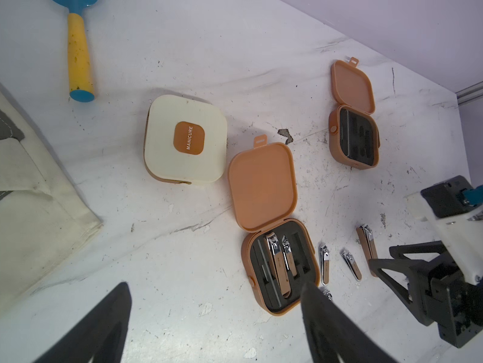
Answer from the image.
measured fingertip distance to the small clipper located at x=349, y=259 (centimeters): 35.3
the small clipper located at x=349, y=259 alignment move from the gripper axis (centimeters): right by 22.6 / down by 18.8
